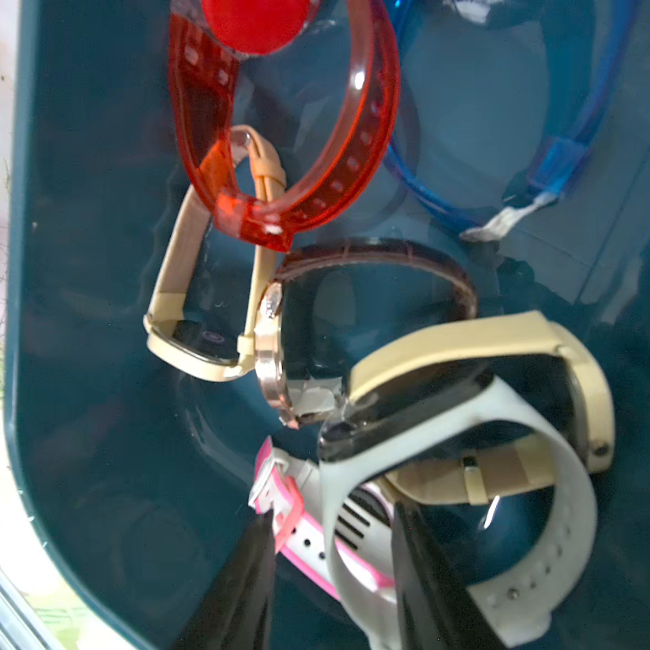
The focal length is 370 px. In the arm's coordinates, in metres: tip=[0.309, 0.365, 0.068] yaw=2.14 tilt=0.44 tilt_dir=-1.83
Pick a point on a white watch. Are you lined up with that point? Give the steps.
White watch: at (515, 599)
Where the gripper would land: (331, 533)
Offset right in the picture ≈ 0.046 m
Offset up in the picture ≈ -0.017 m
Picture right, in the arm's axes = (cos(yaw), sin(yaw)) = (cos(2.14), sin(2.14)) = (-0.539, 0.842)
Picture up, in the arm's axes = (-sin(yaw), cos(yaw)) = (-0.842, -0.539)
Move = offset right × picture right + offset up × picture up = 0.046 × (-0.539, 0.842) + (-0.017) × (-0.842, -0.539) = (-0.010, 0.048) m
Target = tip + move = (0.309, 0.365) + (-0.010, 0.048) = (0.299, 0.413) m
Distance to move = √((-0.010)² + 0.048²) = 0.049 m
Lined up (within 0.02 m)? 0.049 ≥ 0.02, so no
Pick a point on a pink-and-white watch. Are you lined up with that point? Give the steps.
Pink-and-white watch: at (304, 536)
Where the gripper would land: (331, 533)
Offset right in the picture ≈ -0.012 m
Offset up in the picture ≈ -0.011 m
Picture right, in the arm's axes = (cos(yaw), sin(yaw)) = (cos(2.14), sin(2.14)) = (-0.539, 0.842)
Picture up, in the arm's axes = (-sin(yaw), cos(yaw)) = (-0.842, -0.539)
Move = offset right × picture right + offset up × picture up = -0.012 × (-0.539, 0.842) + (-0.011) × (-0.842, -0.539) = (0.016, -0.004) m
Target = tip + move = (0.309, 0.365) + (0.016, -0.004) = (0.325, 0.361) m
Distance to move = √(0.016² + (-0.004)²) = 0.016 m
Lined up (within 0.02 m)? 0.016 < 0.02, so yes
